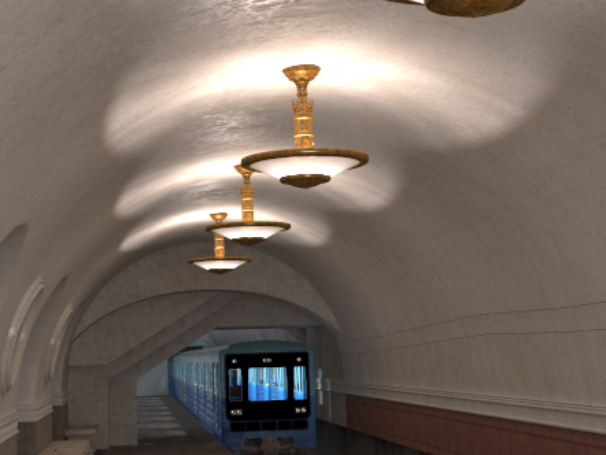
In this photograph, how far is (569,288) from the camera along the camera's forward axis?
37.1 ft

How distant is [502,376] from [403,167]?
304 centimetres

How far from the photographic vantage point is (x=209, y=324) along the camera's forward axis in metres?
26.1

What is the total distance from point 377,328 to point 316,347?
8302mm

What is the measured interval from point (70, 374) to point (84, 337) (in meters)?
1.09

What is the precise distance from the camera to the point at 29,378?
656 inches

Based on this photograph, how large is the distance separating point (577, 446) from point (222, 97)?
16.0 feet

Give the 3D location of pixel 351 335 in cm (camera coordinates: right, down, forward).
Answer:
(91, 202, 2299)

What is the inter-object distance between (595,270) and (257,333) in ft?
94.8

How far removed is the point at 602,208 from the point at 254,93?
3.02 meters

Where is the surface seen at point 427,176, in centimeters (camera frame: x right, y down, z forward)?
(126, -53, 1242)

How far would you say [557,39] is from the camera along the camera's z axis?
775 cm

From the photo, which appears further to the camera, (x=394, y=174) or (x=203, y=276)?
(x=203, y=276)

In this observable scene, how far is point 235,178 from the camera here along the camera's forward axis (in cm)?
1542

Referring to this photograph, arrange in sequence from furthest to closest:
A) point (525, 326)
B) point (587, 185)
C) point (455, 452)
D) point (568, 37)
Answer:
point (455, 452), point (525, 326), point (587, 185), point (568, 37)

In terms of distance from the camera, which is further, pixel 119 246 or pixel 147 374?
pixel 147 374

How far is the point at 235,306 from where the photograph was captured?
2619 cm

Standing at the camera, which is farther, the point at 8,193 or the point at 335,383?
the point at 335,383

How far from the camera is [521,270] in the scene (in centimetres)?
1232

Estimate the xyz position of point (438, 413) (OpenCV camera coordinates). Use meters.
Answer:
(1.89, 2.60, 17.25)

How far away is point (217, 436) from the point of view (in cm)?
2935

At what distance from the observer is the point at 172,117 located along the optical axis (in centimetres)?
1025

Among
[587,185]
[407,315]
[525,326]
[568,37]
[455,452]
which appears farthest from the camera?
[407,315]
